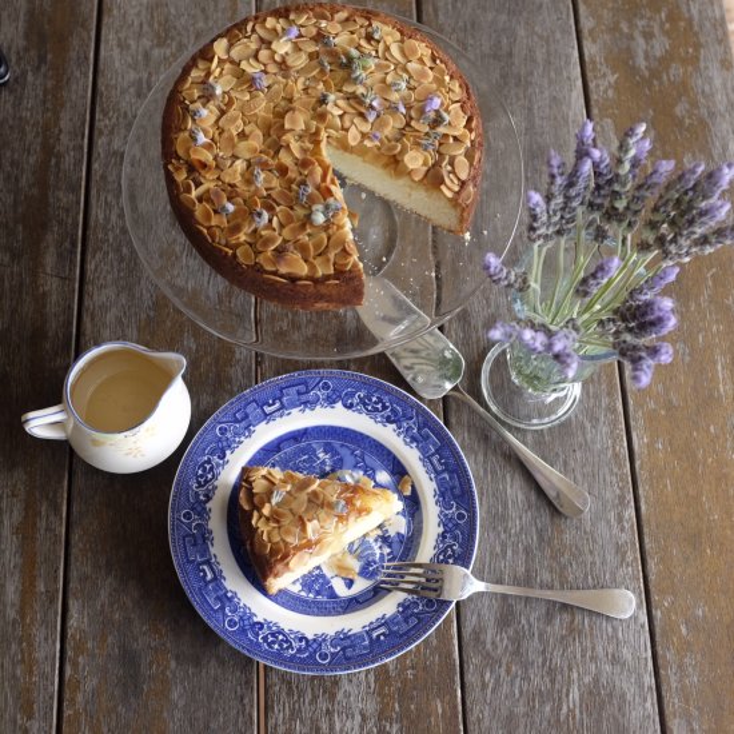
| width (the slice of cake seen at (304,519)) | 64 millimetres. |
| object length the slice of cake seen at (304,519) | 104 millimetres. |
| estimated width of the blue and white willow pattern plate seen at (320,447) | 201 millimetres. |
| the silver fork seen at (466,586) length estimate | 165 millimetres. |
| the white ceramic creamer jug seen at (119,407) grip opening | 107 millimetres. |
